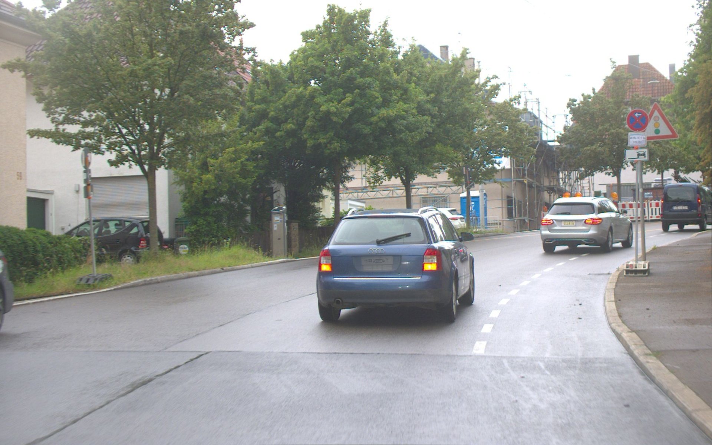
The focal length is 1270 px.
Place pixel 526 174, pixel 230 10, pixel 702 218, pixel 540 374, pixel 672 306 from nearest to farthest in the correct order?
pixel 540 374 < pixel 672 306 < pixel 230 10 < pixel 702 218 < pixel 526 174

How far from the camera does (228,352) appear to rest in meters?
12.7

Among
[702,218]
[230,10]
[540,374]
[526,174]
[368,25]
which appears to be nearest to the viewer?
[540,374]

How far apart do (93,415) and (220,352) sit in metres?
3.65

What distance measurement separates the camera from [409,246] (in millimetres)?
14945

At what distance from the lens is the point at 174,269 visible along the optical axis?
27016 mm

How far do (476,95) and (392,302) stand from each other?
34.0m

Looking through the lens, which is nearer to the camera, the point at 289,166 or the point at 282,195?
the point at 289,166

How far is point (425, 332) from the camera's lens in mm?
14760

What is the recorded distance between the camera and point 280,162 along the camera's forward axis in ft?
133

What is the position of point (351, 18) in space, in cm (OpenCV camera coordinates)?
(-7, -630, 4033)

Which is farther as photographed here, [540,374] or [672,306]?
[672,306]

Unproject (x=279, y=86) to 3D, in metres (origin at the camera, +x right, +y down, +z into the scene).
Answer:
(-2.35, -4.11, 40.07)

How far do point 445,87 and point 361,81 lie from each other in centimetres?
753

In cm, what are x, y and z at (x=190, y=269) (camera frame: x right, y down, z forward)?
(-351, 109, 2740)

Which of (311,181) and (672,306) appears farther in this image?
(311,181)

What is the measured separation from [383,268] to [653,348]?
12.3 ft

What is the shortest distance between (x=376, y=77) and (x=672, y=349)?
27589 mm

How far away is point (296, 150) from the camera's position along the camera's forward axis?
40219 millimetres

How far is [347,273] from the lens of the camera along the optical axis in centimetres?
1496

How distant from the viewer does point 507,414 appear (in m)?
8.90

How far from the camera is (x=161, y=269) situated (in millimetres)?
26795

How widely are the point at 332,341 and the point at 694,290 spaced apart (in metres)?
8.26
